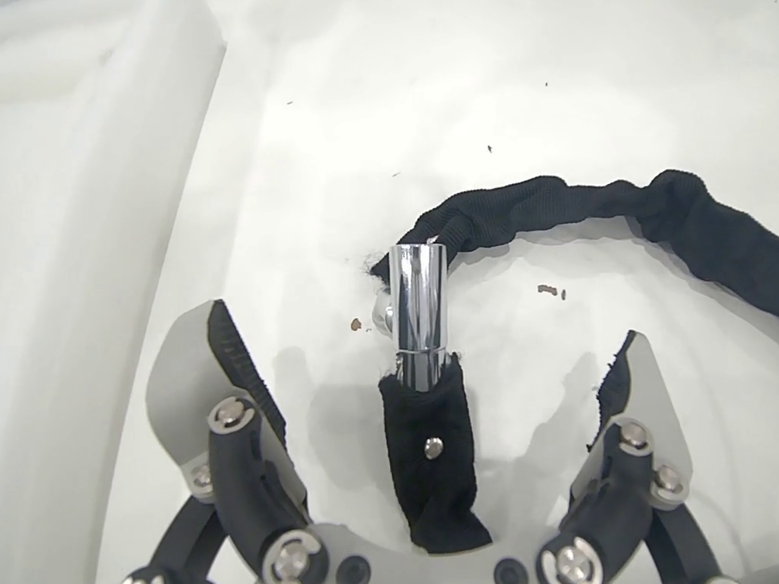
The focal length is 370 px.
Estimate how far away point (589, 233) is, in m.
0.162
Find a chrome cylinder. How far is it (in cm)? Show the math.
Location: (419, 273)
Endpoints: (418, 244), (418, 390)
Size in the image = 390 − 244 = 146 px
Actual size ≈ 4.7 cm
Depth = focal length × actual size ÷ size in the image = 370 × 4.7 ÷ 146 = 11.9 cm
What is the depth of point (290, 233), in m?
0.173
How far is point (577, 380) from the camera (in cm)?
14.3
